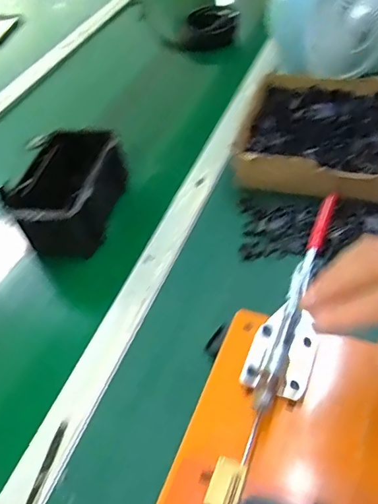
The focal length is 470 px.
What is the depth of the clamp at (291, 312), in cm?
39.2
